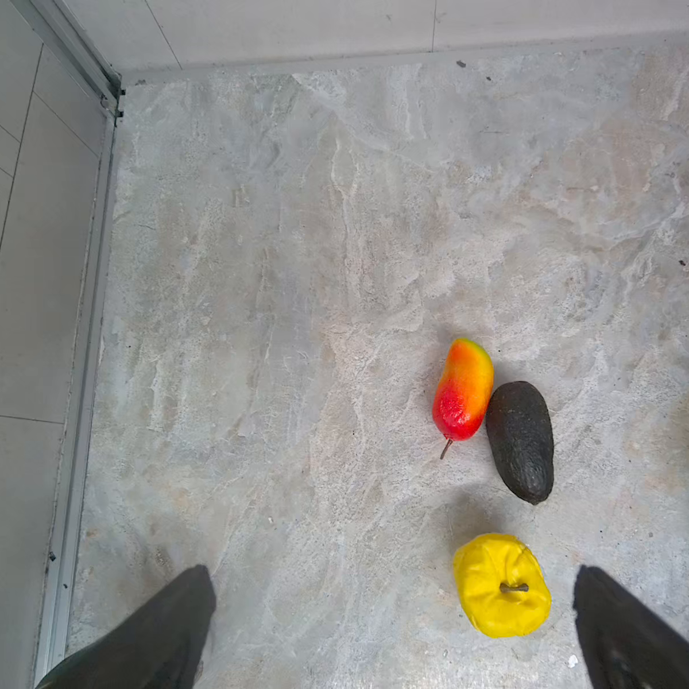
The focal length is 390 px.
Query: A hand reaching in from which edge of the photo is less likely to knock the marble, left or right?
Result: left
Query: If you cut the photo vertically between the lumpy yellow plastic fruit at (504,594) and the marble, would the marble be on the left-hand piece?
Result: no
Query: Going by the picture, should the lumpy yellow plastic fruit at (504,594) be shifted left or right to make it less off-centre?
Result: left
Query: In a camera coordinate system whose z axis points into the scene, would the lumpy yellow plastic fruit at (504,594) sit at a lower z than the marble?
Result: yes
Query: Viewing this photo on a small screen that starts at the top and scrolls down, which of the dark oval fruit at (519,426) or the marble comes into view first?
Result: the marble
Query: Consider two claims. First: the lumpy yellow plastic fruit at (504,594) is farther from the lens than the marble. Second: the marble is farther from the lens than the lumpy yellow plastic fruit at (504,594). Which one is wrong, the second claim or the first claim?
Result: the first claim
